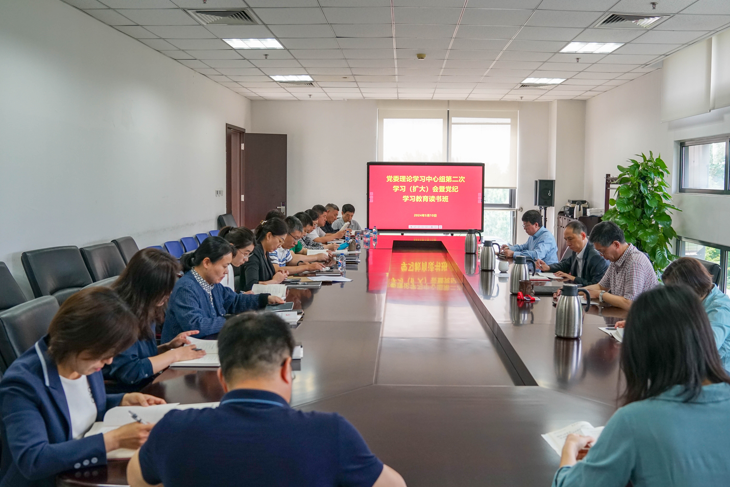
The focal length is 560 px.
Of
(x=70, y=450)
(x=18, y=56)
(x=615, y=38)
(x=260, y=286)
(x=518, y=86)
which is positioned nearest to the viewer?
(x=70, y=450)

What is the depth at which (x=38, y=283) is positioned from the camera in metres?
4.10

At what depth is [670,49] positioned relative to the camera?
5.79 m

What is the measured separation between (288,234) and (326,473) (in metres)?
3.76

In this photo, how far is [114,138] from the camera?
5631 mm

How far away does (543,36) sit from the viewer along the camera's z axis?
5371 millimetres

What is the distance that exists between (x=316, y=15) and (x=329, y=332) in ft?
10.7

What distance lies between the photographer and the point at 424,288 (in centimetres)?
403

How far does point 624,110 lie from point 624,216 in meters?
2.55

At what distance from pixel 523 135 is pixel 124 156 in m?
6.92

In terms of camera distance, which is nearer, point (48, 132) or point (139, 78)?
point (48, 132)

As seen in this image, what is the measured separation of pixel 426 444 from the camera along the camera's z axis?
144 cm

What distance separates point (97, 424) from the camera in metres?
1.59

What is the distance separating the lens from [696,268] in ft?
7.09

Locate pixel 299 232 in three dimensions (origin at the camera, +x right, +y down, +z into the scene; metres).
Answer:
(-0.56, -0.09, 4.79)

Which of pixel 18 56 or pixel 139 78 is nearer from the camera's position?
pixel 18 56

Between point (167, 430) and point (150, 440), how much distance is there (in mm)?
50

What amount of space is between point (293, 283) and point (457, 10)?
2633 millimetres

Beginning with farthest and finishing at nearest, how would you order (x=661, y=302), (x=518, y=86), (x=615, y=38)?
1. (x=518, y=86)
2. (x=615, y=38)
3. (x=661, y=302)

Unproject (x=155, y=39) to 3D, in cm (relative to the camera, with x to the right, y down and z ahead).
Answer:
(-218, -213, 590)

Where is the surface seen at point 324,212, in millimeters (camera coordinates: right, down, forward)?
(-519, -404, 7285)

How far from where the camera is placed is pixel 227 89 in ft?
29.7

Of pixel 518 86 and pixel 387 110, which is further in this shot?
pixel 387 110
